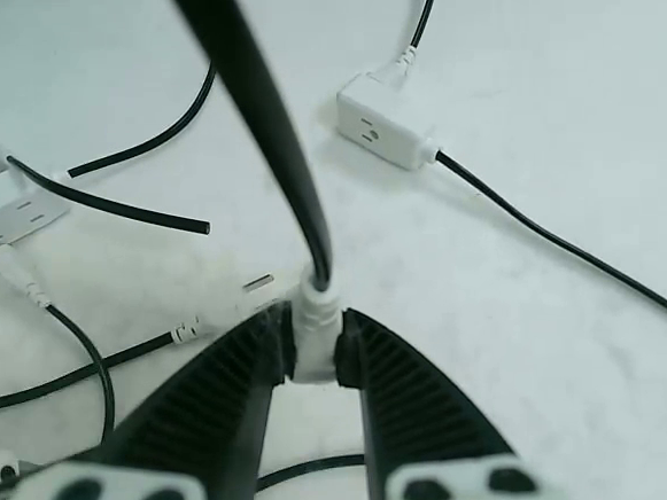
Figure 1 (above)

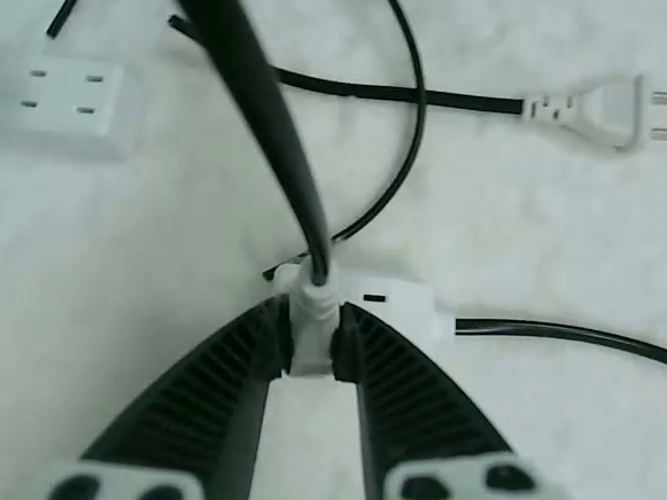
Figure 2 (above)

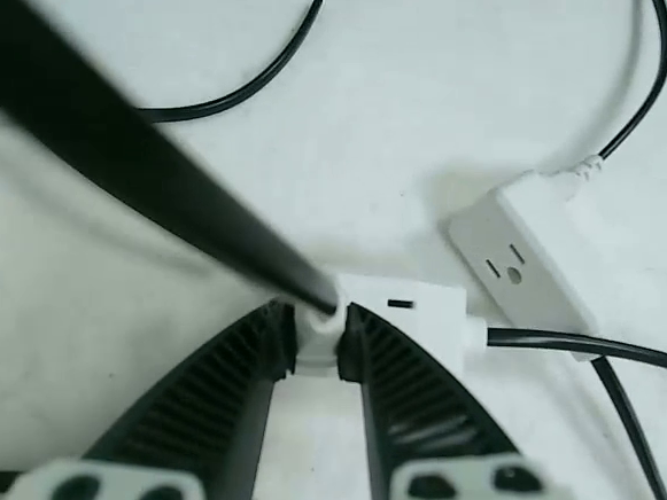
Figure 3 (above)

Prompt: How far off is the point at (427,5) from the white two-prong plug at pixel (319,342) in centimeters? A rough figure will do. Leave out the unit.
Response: 15

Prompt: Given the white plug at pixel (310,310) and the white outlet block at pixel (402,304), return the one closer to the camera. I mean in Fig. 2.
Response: white plug

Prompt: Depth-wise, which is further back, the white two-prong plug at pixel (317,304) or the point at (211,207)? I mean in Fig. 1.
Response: point at (211,207)

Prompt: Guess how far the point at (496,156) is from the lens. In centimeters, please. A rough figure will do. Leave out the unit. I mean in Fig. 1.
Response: 26

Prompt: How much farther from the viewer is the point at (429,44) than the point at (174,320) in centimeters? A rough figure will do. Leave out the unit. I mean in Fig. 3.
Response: 5

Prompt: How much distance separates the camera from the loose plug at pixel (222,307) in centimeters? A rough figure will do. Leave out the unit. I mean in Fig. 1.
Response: 24

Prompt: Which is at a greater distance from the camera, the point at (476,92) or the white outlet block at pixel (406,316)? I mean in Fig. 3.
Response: point at (476,92)

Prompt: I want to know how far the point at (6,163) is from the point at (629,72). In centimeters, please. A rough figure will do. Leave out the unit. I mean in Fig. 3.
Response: 23

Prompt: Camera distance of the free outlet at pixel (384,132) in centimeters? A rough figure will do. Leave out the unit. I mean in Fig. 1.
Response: 25

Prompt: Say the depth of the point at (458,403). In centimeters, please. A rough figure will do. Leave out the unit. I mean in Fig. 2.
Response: 9

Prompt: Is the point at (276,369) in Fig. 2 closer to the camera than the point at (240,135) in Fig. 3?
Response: yes

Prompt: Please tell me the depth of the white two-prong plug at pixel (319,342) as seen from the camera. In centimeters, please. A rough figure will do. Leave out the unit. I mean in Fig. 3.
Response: 13

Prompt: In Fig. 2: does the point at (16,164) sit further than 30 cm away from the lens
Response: no

